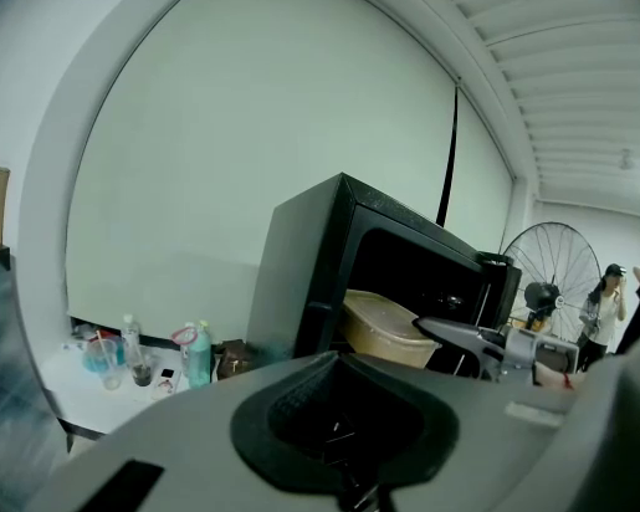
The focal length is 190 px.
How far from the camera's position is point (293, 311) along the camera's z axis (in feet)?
0.526

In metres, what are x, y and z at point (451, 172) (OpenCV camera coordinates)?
(0.890, -0.585, 1.053)

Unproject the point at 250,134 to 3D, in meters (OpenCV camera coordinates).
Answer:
(-0.250, -0.429, 0.585)

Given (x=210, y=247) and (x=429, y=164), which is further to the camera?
(x=429, y=164)

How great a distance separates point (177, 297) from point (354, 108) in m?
1.053

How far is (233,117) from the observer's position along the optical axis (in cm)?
54.9

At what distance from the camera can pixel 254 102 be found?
22.20 inches

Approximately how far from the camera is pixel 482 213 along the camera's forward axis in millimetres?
1372

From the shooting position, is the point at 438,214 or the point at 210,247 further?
the point at 438,214

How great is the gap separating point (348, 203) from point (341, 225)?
0.063 ft

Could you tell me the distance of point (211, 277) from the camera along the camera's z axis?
0.612m

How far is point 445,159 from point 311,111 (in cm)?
94.9

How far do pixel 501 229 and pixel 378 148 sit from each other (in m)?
2.148

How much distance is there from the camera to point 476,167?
4.040 ft

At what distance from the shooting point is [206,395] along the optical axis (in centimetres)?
5.7

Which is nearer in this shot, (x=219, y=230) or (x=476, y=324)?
(x=476, y=324)

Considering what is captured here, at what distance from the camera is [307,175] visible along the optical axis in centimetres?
69.5
